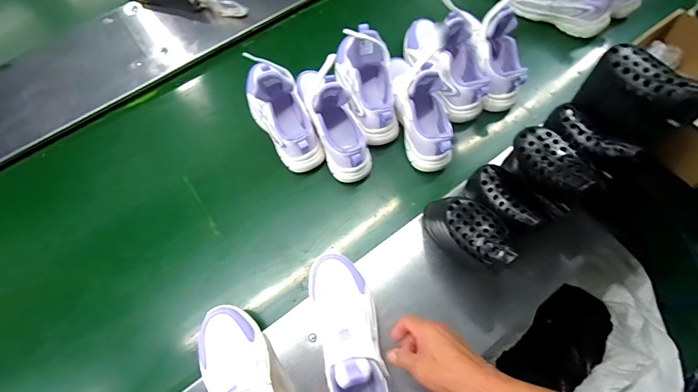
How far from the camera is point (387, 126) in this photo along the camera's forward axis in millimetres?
649

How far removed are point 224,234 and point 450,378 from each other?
1.488 ft

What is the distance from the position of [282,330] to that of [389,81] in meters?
0.488

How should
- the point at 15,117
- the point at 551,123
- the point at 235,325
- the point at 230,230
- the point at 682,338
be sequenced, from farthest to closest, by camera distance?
the point at 682,338
the point at 15,117
the point at 230,230
the point at 551,123
the point at 235,325

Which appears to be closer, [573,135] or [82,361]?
[573,135]

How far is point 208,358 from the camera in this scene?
0.491 meters

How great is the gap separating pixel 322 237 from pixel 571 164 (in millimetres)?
411

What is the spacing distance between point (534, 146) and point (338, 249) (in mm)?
356

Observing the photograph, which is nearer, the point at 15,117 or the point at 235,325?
the point at 235,325

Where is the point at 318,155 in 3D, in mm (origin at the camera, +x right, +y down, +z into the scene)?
(-59, -79, 655)

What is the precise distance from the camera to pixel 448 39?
2.205ft

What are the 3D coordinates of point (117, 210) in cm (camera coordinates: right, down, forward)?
(-45.1, 2.8, 66.0)

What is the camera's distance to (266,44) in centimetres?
75.7

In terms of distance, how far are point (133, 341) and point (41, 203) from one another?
0.327m

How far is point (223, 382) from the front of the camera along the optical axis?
45.8 centimetres

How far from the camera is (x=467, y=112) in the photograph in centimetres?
68.0

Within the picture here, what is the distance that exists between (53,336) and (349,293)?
1.936 feet

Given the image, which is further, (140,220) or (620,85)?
(140,220)

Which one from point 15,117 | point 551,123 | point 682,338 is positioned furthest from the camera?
point 682,338

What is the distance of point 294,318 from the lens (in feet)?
1.817

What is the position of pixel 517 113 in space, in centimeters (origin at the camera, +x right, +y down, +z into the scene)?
(35.4, -17.4, 71.1)

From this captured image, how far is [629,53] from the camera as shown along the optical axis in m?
0.512

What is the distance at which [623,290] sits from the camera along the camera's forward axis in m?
0.808
